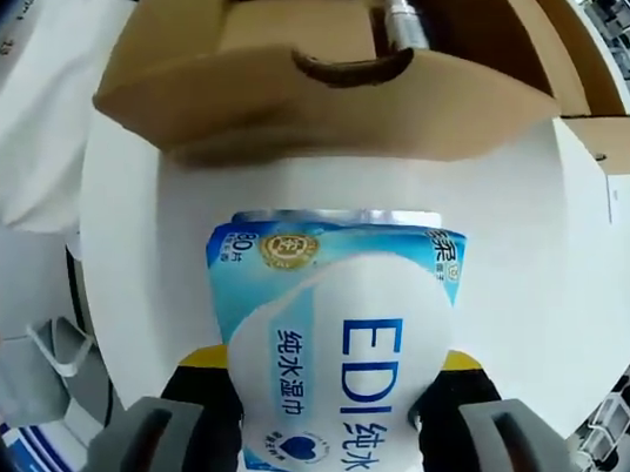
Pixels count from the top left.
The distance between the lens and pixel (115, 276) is 14 cm.
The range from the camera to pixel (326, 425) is 6 cm.
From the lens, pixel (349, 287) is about 7 cm away.
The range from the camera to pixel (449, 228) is 14 cm.
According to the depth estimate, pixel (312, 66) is 5 cm from the camera.
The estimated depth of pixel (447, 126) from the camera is 8 cm.
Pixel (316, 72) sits 5 cm from the camera.
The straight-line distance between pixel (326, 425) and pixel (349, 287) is 5 cm.
